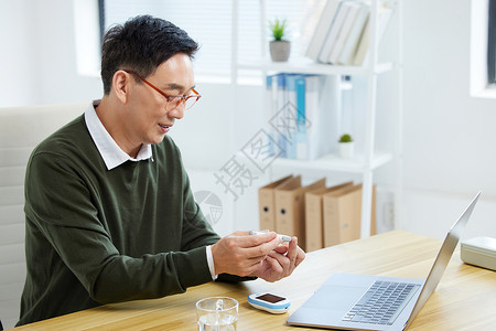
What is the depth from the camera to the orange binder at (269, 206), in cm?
302.9
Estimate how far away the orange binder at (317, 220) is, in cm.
293.8
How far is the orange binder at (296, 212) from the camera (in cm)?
300.0
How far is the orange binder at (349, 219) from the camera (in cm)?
289.5
